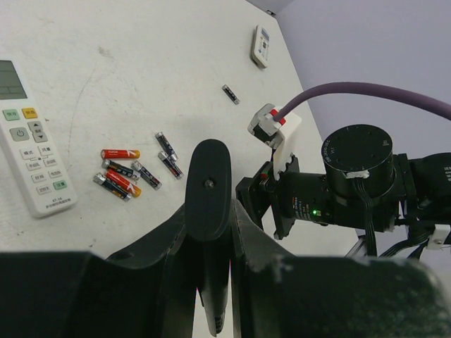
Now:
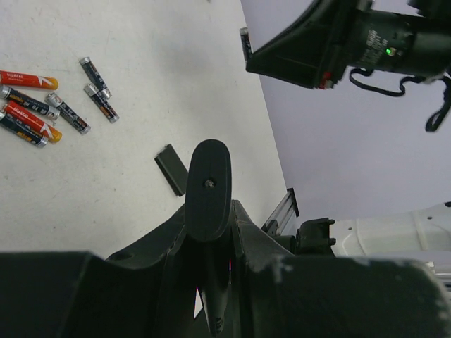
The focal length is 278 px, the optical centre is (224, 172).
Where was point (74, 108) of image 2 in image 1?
[150, 171]
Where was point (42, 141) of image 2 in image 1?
[128, 196]
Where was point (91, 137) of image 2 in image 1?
[162, 192]
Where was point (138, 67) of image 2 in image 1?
[200, 134]
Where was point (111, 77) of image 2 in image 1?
[178, 144]
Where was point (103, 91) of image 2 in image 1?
[172, 155]
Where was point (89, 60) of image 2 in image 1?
[162, 134]
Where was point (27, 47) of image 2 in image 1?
[121, 131]
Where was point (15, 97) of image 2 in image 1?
[112, 166]
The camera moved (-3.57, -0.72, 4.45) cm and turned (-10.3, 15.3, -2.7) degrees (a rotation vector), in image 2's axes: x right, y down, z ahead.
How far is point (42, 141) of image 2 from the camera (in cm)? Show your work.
Same point in image 1: (128, 196)
Lens distortion: small
With the camera's turn undone = (128, 196) rotated by (10.3, -15.3, 2.7) degrees = (34, 138)
Disparity in x = 34 - 42 = -8 px, too small to triangulate
Estimated depth ≈ 21.9 cm
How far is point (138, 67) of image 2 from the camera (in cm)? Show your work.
Same point in image 1: (200, 134)
Lens distortion: small
With the camera's turn undone = (200, 134) rotated by (10.3, -15.3, 2.7) degrees = (122, 74)
Disparity in x = 122 - 138 = -16 px
Pixels from centre = 122 - 224 = -102 px
Depth = (focal length * move right - pixels from centre * move ahead) / disparity = (278 * (-3.57) - (-102) * 4.45) / (-16) = (-992.46 - (-453.9)) / (-16) = -538.56 / (-16) = 33.7 cm
